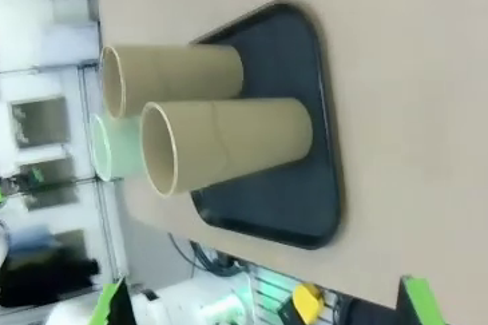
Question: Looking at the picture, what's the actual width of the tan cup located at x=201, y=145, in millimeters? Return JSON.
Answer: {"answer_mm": 73}

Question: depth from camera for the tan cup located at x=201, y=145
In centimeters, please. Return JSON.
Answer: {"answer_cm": 41.4}

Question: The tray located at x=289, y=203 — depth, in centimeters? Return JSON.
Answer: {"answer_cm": 54.2}

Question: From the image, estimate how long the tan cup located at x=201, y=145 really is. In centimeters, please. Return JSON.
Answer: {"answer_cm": 17.0}

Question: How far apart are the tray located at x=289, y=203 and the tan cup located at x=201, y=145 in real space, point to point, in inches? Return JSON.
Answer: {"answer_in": 6.5}

